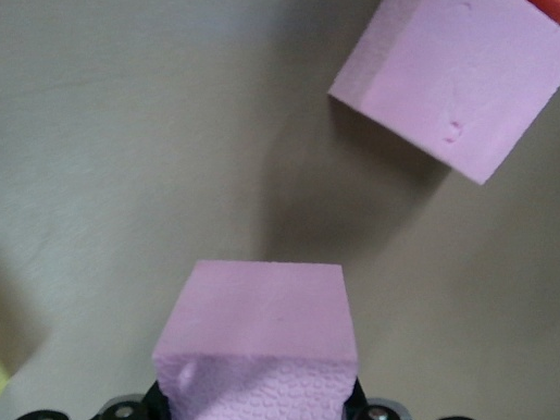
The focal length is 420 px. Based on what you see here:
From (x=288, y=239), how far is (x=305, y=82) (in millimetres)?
83

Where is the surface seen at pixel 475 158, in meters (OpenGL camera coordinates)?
(0.076, 0.020, -0.162)

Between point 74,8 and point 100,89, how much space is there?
3.4 cm

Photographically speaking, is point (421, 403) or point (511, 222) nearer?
point (511, 222)

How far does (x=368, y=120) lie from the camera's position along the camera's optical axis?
212 millimetres

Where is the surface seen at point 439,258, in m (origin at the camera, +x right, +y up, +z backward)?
(0.095, -0.029, -0.247)

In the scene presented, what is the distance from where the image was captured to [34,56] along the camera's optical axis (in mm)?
188

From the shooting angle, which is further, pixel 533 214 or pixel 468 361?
pixel 468 361

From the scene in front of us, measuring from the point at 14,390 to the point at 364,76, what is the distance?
0.880 ft

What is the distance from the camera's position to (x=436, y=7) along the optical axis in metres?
0.14

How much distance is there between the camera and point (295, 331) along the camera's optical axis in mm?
132

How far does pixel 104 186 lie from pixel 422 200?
16.7 cm

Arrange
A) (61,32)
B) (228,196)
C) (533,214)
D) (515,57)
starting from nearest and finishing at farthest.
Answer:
(515,57)
(61,32)
(228,196)
(533,214)

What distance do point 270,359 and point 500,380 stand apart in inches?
9.70

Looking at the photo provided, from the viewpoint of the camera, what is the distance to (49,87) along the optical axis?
0.19 m

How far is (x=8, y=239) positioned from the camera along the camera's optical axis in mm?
218

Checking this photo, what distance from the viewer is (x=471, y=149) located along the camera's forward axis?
16.1 centimetres

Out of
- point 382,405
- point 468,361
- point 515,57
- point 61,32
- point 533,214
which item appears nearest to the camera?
point 382,405

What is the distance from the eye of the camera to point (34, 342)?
0.795 feet

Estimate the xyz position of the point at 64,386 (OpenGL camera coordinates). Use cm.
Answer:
(-13.3, -10.9, -25.6)

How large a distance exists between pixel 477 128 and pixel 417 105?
0.03 metres

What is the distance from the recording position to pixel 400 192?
0.749 ft

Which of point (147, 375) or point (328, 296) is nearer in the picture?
point (328, 296)
